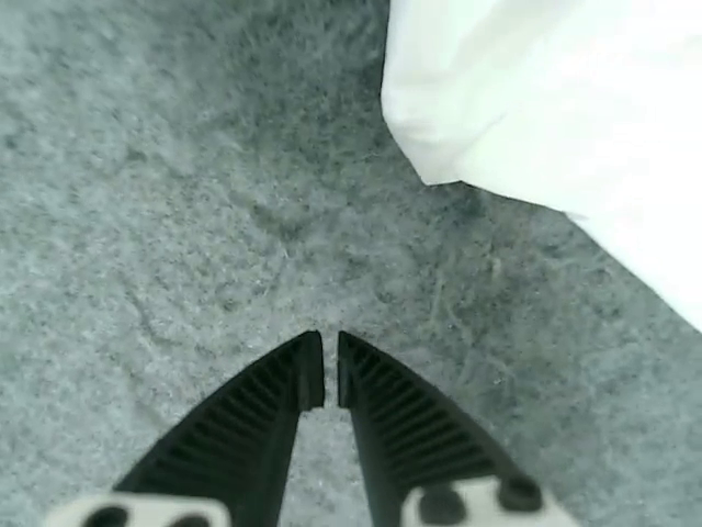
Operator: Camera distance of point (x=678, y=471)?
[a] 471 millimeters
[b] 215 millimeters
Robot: [b] 215 millimeters
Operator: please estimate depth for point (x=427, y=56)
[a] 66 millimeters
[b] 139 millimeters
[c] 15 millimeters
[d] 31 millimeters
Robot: [b] 139 millimeters
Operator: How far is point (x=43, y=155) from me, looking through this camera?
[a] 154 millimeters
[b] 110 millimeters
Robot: [a] 154 millimeters
